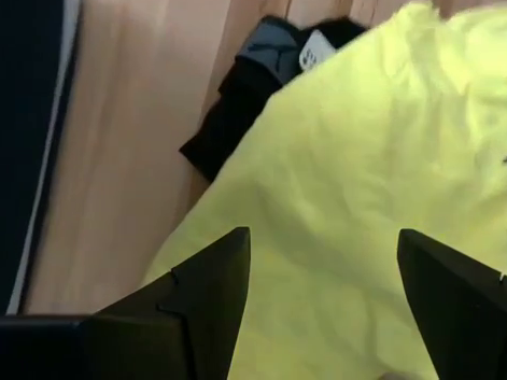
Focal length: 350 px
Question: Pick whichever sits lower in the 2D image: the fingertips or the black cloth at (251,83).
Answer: In the 2D image, the fingertips appear lower than the black cloth at (251,83).

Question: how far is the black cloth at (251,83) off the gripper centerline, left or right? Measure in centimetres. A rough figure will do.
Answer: Roughly 4 cm left.

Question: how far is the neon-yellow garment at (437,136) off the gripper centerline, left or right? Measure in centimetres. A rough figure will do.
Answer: Roughly 8 cm right.

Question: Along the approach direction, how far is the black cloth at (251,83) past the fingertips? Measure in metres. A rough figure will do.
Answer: Approx. 0.15 m.

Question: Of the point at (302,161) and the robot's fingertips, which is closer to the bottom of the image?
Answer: The robot's fingertips are closer to the bottom edge than the point at (302,161).

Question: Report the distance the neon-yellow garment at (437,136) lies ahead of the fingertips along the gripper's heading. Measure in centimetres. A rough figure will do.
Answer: Roughly 11 cm ahead of the tips.

